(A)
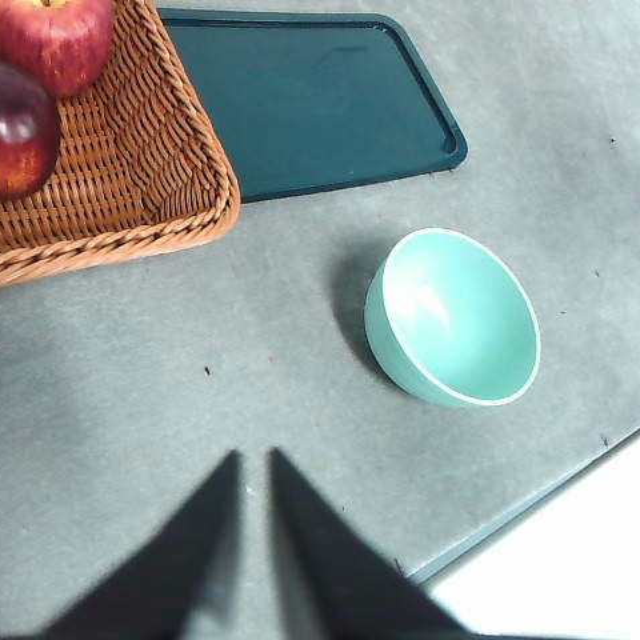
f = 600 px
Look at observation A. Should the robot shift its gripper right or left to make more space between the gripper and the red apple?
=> right
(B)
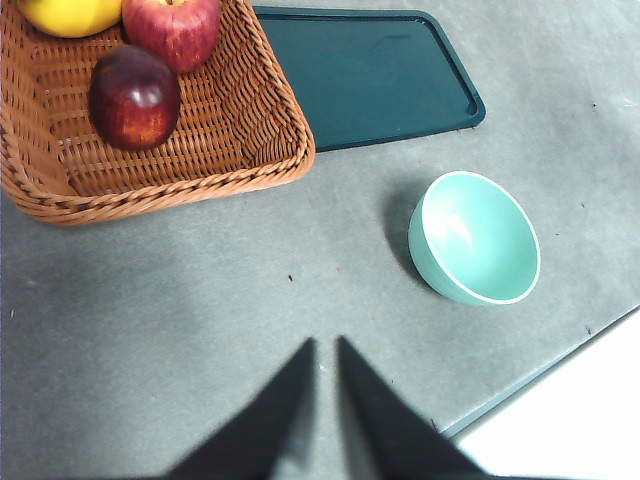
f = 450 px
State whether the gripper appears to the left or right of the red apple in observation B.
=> right
